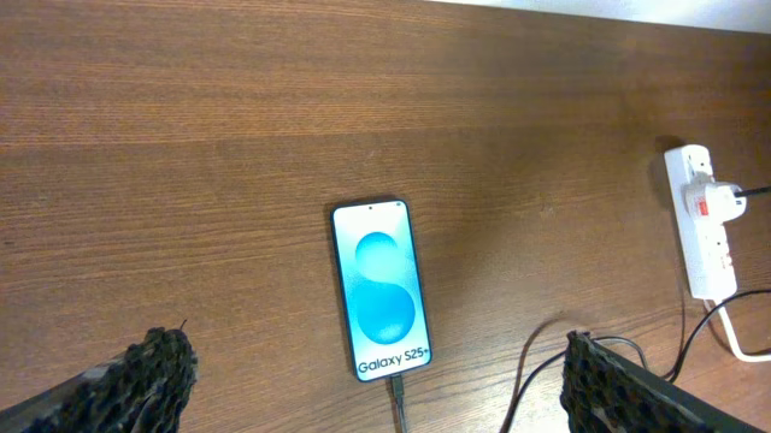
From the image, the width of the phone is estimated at 7 cm.
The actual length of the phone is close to 16 cm.
